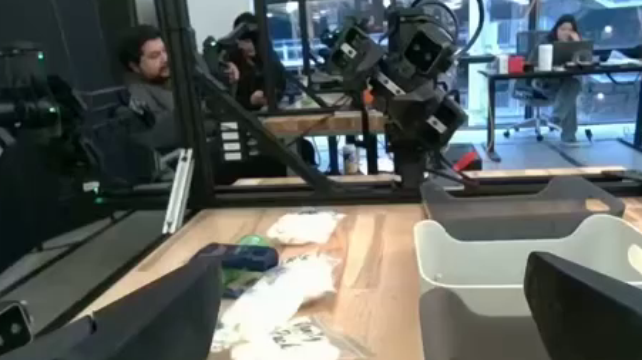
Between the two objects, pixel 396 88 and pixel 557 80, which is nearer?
pixel 396 88

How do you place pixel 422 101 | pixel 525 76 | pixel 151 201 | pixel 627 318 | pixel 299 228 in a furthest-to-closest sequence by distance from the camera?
pixel 525 76 > pixel 151 201 > pixel 299 228 > pixel 422 101 > pixel 627 318

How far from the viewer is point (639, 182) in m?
0.697

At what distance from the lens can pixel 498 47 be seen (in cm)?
378.2

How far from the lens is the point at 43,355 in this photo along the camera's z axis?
63mm

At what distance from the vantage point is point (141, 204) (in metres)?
0.869

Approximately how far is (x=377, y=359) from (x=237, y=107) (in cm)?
52.0

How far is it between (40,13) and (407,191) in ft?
10.061

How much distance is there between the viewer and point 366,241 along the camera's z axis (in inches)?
24.48

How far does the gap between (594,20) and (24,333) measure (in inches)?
167.92

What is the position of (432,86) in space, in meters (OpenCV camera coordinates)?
(0.136, -0.114, 0.568)

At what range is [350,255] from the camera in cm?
58.1

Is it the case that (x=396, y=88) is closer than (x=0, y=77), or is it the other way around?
(x=396, y=88)

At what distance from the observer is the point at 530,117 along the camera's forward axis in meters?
3.913

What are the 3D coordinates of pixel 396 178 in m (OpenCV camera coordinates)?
(0.127, -0.002, 0.777)

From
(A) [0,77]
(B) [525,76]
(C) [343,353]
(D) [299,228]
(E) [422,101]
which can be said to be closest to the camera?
(C) [343,353]

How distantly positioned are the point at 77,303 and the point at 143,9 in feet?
11.609

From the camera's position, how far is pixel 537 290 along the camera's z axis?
0.110 meters

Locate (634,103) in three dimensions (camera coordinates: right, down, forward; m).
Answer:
(2.579, -0.634, 3.717)

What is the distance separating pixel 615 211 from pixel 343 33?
369 millimetres

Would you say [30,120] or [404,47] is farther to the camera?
[30,120]

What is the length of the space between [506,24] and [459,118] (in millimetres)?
3611

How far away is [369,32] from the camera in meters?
0.608
